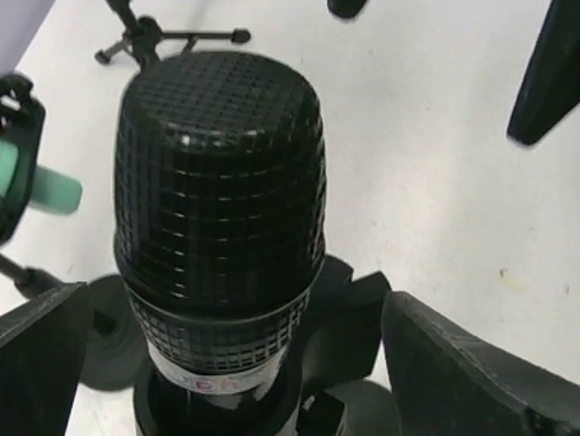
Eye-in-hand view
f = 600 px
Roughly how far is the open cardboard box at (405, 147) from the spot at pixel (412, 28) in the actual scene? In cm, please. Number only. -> not in the image
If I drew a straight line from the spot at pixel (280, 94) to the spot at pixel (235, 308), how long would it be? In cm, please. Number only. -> 4
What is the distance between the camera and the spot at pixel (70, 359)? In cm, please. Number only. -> 13
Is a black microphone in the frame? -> yes
